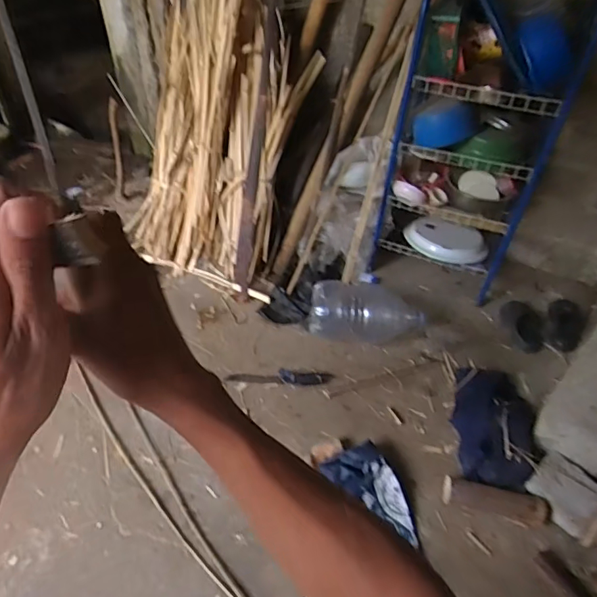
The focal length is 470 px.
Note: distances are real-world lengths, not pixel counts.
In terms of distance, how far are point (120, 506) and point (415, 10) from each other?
6.273 feet

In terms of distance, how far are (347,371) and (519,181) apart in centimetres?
97.7

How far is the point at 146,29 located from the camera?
2352 millimetres

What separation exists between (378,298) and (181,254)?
964mm

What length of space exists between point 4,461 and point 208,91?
1897mm

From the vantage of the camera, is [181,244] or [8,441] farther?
[181,244]

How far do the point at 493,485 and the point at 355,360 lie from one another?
655 mm

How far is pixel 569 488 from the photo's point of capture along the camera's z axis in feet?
4.95

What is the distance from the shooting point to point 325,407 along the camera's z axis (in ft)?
5.75

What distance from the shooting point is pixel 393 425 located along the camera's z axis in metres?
1.66

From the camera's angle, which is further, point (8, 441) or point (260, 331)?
point (260, 331)

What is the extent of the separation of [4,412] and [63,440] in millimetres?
1584

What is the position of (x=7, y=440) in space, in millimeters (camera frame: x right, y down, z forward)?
(-141, 69, 229)

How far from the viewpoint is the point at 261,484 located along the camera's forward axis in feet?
1.01

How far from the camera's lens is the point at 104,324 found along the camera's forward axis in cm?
27.8

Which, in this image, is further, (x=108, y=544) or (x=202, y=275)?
(x=202, y=275)

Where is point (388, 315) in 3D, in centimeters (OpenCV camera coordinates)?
(36.2, 6.8, 190.9)

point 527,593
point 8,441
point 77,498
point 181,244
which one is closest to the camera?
point 8,441

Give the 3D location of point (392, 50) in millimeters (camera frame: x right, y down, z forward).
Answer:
(349, -919, 1693)

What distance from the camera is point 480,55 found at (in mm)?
1577

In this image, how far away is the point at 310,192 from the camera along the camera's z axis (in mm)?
2032

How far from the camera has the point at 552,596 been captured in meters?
1.31

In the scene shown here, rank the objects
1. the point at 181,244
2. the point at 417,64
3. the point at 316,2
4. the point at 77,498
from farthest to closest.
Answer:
the point at 181,244 → the point at 316,2 → the point at 417,64 → the point at 77,498
